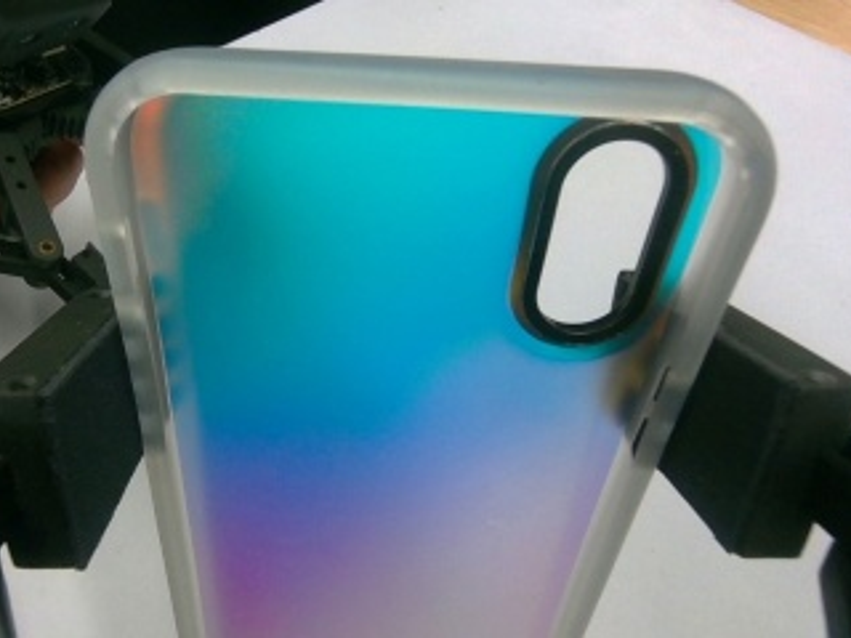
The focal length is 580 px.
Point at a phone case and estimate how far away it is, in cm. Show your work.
Pixel: (408, 429)
Endpoints: (126, 342), (708, 342)
Apparent size = 708 - 126 = 582 px
Actual size ≈ 7.2 cm
Distance from the camera = focal length × actual size / apparent size = 580 × 7.2 / 582 = 7.2 cm
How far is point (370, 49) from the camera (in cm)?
40.3
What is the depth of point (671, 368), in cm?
7.2
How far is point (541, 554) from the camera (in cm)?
8.8
